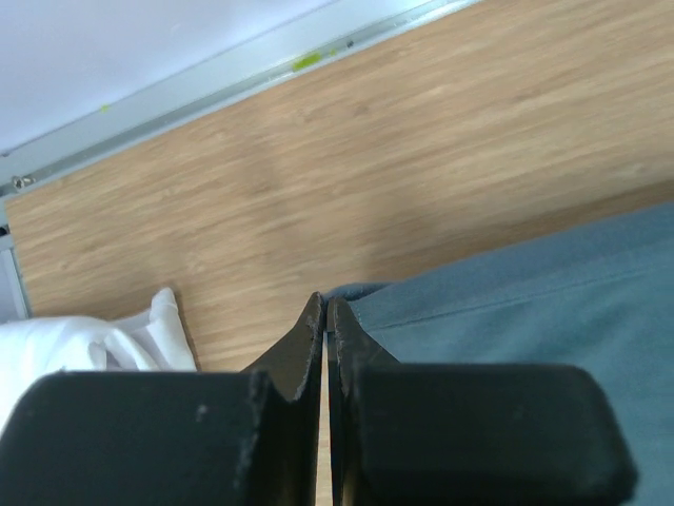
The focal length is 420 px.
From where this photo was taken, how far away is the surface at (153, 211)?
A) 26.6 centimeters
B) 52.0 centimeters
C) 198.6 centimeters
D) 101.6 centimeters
A
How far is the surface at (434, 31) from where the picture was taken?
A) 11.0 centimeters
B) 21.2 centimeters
B
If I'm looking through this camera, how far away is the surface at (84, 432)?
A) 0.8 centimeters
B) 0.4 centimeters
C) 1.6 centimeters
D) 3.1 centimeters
D
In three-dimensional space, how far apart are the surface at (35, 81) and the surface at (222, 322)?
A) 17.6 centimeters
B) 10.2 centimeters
A
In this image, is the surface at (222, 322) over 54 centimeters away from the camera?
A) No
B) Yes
A
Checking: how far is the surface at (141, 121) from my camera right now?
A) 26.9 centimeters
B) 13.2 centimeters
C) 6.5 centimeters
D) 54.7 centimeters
A
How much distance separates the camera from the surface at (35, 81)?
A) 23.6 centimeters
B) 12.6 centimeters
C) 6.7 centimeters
A
